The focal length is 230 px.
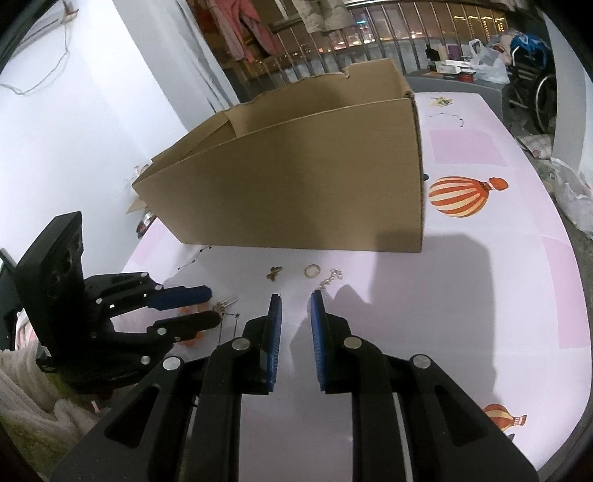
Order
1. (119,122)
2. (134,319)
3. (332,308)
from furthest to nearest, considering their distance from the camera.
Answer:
1. (119,122)
2. (134,319)
3. (332,308)

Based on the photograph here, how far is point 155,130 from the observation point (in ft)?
3.863

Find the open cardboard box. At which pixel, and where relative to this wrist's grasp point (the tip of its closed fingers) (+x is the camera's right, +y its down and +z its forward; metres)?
(296,185), offset (0.001, -0.075, 0.014)

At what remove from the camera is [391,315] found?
134mm

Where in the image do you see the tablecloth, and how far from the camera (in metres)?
(463, 315), 0.111 metres

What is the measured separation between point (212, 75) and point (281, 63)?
1.150 m

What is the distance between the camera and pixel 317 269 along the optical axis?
18.3 cm

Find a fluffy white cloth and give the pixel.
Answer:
(26,400)

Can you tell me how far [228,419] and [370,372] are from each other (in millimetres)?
46

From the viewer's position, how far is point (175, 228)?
10.63 inches

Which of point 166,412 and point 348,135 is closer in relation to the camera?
point 166,412

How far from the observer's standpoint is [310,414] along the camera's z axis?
0.365ft

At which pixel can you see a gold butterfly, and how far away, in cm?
(273,273), 19.9 cm

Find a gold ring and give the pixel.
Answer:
(312,270)

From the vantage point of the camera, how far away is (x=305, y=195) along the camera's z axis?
14.8 cm

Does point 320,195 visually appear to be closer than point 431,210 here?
Yes

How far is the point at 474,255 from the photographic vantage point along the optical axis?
13.1cm

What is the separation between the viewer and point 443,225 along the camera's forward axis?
0.159 m

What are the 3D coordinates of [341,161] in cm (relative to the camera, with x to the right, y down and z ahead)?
(2.6, -4.6, 11.7)

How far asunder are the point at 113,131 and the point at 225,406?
1882 mm

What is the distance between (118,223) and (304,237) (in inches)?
65.88

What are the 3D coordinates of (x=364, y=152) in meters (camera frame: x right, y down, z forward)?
(0.037, -0.048, 0.107)
